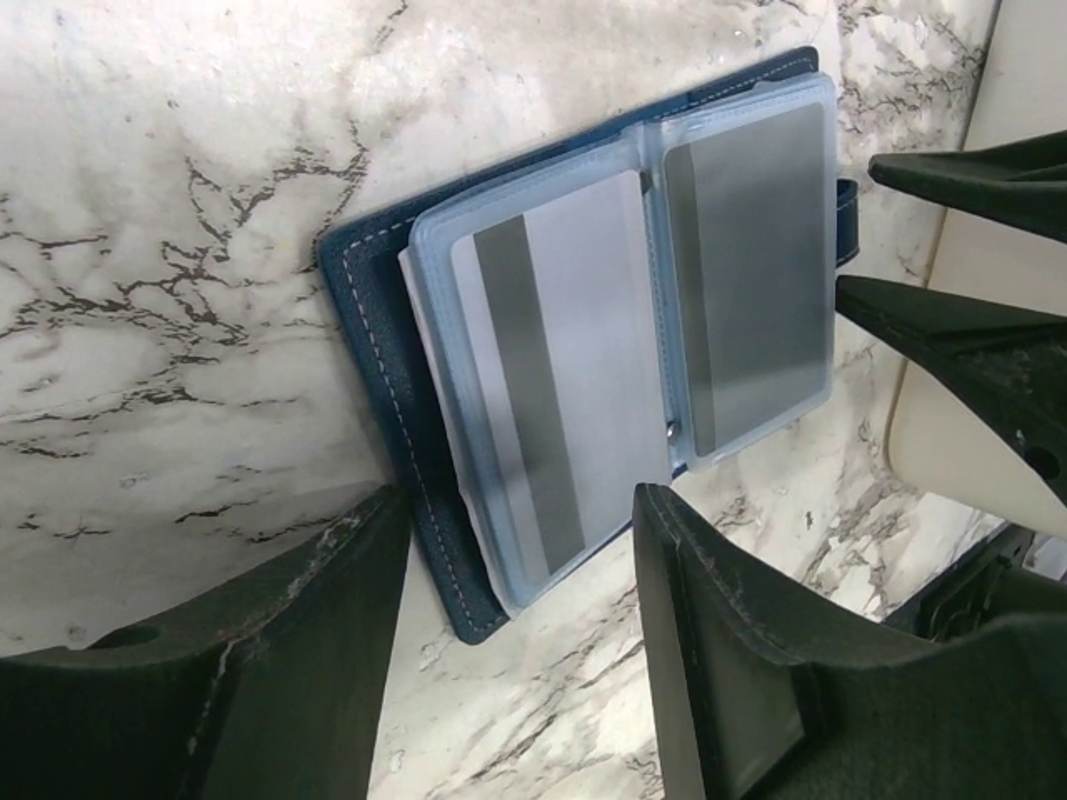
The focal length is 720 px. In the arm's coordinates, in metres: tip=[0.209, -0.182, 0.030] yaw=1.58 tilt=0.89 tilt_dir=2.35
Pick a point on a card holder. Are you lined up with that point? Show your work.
Card holder: at (617, 274)
Going straight down, the gripper lands at: (486, 481)
Gap right in the image ≈ 0.037 m
Gap up in the image ≈ 0.043 m
Image right, in the arm's axes = (cos(yaw), sin(yaw)) = (cos(1.58), sin(1.58)) = (-0.009, 1.000)
Image up, in the arm's axes = (-sin(yaw), cos(yaw)) = (-1.000, -0.009)
Move = gap right × image right + gap up × image up = 0.037 × (-0.009, 1.000) + 0.043 × (-1.000, -0.009) = (-0.043, 0.037) m
Target = tip + move = (0.209, -0.182) + (-0.043, 0.037) = (0.166, -0.145) m
Distance to move = √((-0.043)² + 0.037²) = 0.057 m
Lined up (within 0.02 m)? 0.057 ≥ 0.02, so no
